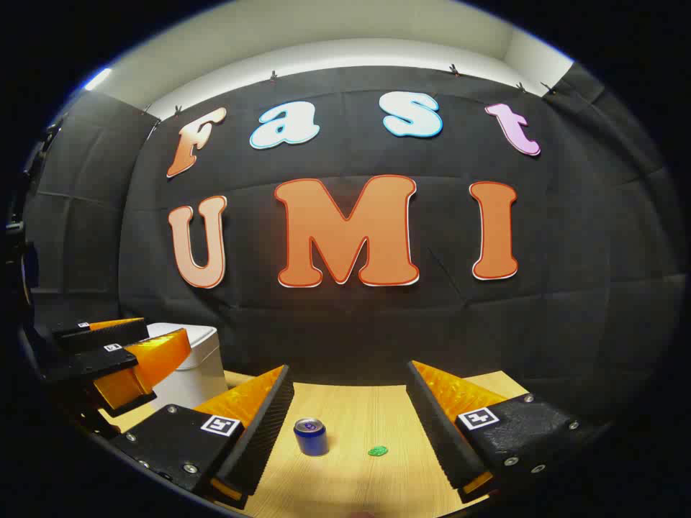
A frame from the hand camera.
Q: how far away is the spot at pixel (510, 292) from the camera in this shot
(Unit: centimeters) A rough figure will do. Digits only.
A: 54
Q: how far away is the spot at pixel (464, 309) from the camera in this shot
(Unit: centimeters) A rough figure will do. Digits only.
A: 55
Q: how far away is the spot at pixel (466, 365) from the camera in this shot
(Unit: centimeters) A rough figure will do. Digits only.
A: 56
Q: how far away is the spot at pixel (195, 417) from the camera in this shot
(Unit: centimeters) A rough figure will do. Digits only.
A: 5
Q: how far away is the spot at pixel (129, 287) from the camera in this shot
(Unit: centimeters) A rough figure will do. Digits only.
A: 55
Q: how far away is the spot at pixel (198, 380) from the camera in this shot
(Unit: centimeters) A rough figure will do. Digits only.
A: 31
